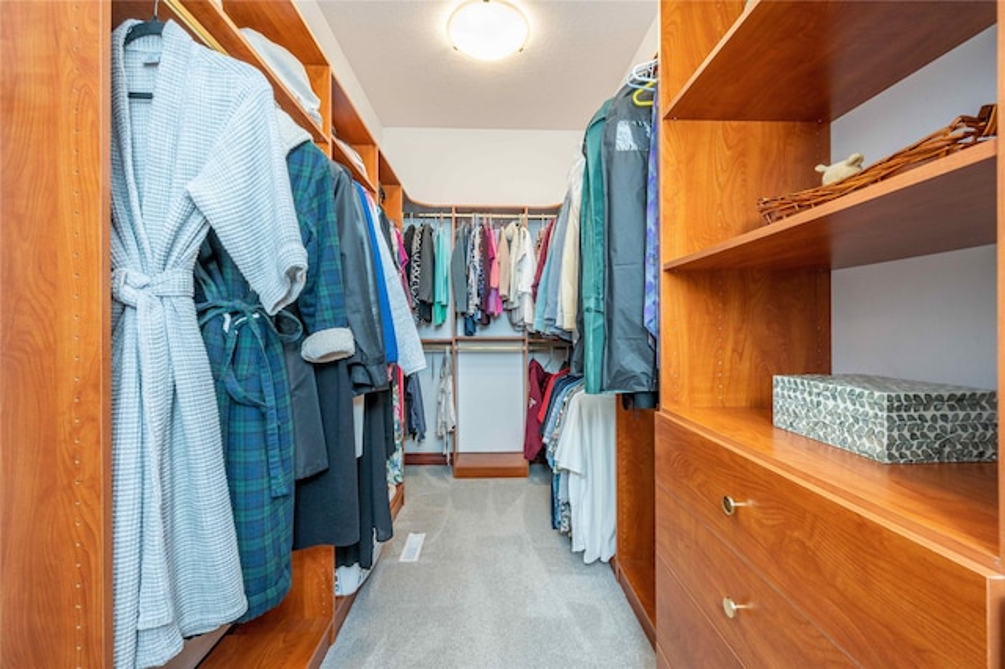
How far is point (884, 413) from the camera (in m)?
0.58
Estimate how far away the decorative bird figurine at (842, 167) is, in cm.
67.8
